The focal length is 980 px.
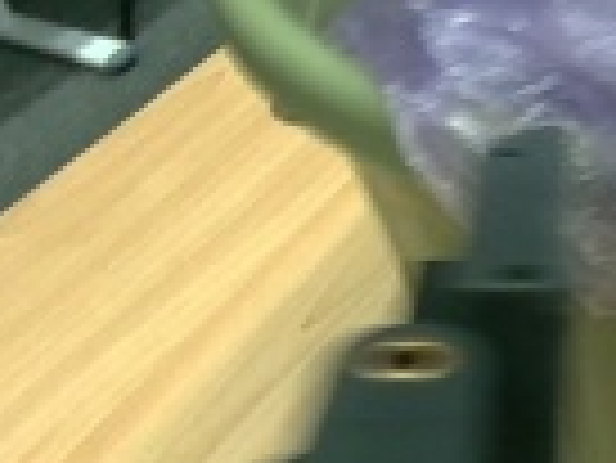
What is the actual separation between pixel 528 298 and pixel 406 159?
0.04m

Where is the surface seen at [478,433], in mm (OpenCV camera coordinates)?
(12, 14, 66)

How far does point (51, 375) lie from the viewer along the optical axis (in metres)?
0.40

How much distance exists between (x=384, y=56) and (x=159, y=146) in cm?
37.6

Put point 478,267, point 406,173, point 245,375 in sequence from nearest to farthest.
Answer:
point 478,267
point 406,173
point 245,375

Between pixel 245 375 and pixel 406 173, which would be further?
pixel 245 375

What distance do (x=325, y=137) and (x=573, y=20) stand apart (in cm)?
3.4

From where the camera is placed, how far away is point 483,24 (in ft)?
0.41

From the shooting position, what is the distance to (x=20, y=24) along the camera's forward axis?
2032 millimetres

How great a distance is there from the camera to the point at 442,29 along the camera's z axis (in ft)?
0.42

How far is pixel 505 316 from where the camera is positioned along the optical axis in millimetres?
76

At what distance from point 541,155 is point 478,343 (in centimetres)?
2.9

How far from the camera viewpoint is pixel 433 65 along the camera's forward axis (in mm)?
124

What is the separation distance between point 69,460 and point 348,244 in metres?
0.13

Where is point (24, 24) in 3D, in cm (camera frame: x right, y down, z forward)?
(-51.9, -39.7, 202.9)

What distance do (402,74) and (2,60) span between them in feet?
6.58

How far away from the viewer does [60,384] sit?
1.299ft

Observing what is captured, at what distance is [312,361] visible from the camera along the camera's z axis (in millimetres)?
366

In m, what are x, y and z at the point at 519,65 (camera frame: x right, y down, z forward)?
(0.025, -0.020, 0.116)

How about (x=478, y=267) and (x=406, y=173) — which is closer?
(x=478, y=267)

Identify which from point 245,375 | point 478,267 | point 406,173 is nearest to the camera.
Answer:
point 478,267

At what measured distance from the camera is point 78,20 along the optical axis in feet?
6.65
